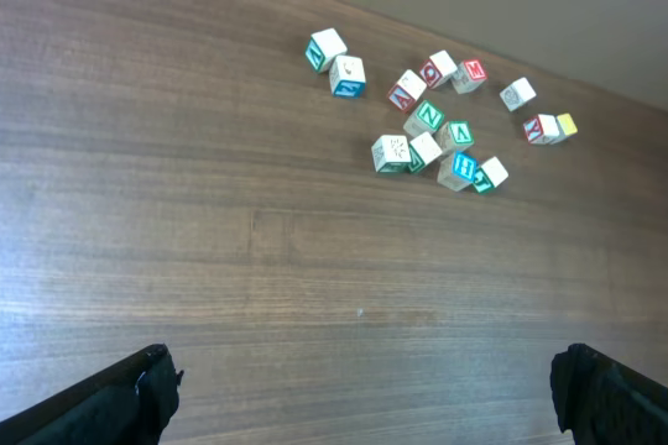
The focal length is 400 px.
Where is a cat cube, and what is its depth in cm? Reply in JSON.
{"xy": [346, 74], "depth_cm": 42.2}
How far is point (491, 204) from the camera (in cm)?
49.4
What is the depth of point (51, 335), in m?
0.280
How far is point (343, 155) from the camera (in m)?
0.425
